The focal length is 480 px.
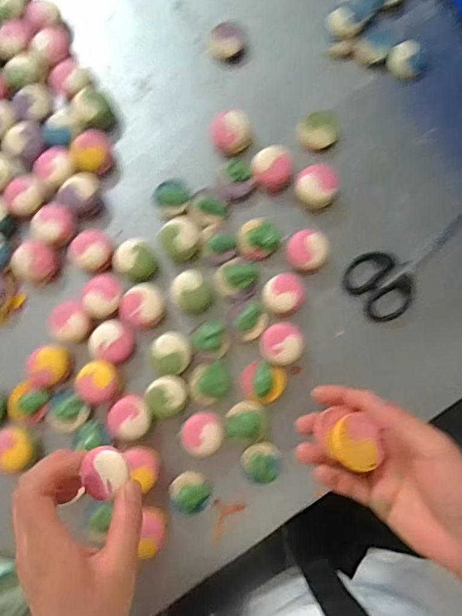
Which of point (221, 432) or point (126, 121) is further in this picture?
point (126, 121)

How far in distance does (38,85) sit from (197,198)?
7.86 inches

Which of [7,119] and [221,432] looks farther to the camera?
[7,119]

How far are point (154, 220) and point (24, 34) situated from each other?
0.772 feet

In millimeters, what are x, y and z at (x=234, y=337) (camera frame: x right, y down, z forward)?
(4, 27, 442)

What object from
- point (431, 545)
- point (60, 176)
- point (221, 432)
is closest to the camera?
point (431, 545)

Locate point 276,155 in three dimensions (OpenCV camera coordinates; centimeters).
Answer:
(4.3, -14.5, 45.2)

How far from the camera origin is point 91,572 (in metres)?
0.298

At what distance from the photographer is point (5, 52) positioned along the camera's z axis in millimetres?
486

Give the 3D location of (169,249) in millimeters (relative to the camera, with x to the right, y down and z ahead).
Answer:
(-58, -55, 452)

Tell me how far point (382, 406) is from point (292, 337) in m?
0.128

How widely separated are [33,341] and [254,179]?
0.259 meters

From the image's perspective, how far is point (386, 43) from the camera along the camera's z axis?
1.562ft

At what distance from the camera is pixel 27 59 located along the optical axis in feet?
1.569

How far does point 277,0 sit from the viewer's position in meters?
0.495

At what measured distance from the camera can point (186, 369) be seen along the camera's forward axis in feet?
1.421

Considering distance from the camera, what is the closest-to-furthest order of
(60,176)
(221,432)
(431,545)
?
(431,545)
(221,432)
(60,176)

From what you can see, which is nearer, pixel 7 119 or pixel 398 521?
pixel 398 521

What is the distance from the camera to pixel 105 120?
1.564 ft

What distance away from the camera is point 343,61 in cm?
48.4

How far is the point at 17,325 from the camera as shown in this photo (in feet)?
1.490

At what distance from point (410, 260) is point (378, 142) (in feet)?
0.393

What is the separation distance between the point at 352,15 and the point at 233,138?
0.556 ft
